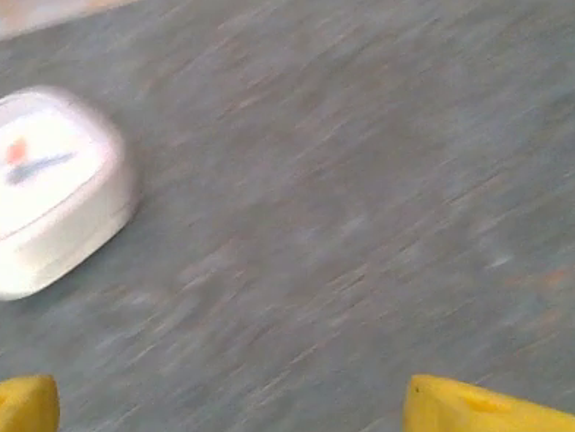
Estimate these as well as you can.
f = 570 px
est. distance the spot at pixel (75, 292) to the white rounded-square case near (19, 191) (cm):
5.4
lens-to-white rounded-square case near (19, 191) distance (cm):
24.7
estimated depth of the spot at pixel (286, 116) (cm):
30.6
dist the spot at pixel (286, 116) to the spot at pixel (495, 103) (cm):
10.5
